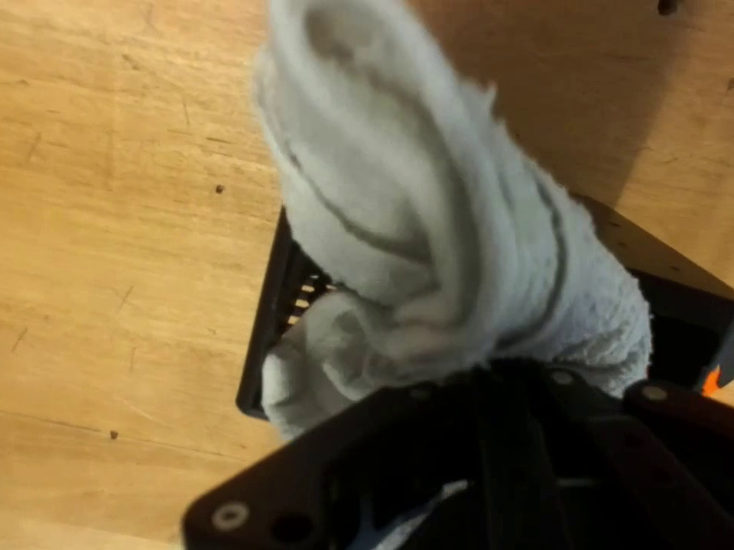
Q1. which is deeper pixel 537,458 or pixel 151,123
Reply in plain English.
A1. As for pixel 537,458 and pixel 151,123, the farther away is pixel 151,123.

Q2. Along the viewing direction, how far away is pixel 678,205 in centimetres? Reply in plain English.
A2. From the viewpoint of this photo, pixel 678,205 is 27.7 centimetres away.

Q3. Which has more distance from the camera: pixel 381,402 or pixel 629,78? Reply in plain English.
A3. Ranking pixel 629,78 and pixel 381,402 by depth, the farther comes out as pixel 629,78.

